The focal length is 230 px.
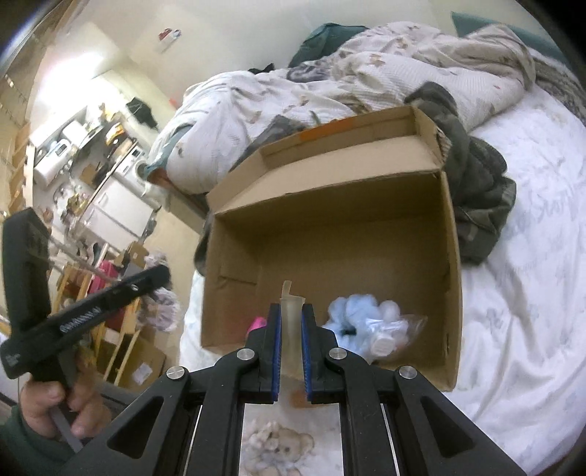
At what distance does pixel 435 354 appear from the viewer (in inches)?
7.79

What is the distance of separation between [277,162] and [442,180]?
0.311 meters

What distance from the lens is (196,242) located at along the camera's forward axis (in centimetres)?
152.8

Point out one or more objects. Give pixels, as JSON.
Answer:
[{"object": "bed", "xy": [520, 293]}]

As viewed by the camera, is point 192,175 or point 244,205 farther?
point 192,175

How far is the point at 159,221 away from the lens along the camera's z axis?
229.6 cm

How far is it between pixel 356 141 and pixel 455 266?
0.262m

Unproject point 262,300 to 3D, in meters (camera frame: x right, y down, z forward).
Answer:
(-0.046, 0.074, 0.348)

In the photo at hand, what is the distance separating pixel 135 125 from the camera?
85.55 inches

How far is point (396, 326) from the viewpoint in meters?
0.186

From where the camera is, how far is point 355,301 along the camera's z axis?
228 mm

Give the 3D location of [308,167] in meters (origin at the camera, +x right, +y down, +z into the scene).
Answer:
(0.024, -0.123, 0.302)

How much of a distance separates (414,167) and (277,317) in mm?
171

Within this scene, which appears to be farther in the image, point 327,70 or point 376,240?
point 327,70

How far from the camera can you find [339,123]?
315 millimetres

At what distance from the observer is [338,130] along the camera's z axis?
324 millimetres

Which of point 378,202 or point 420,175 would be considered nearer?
point 420,175

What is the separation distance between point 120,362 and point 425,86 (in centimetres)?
159.3
